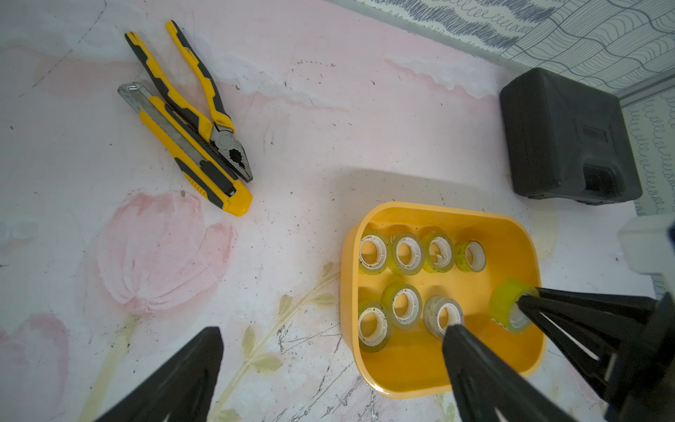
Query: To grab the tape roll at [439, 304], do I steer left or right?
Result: Right
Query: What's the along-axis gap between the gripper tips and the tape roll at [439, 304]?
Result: 0.144m
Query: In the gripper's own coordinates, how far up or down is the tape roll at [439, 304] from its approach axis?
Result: Down: 0.142m
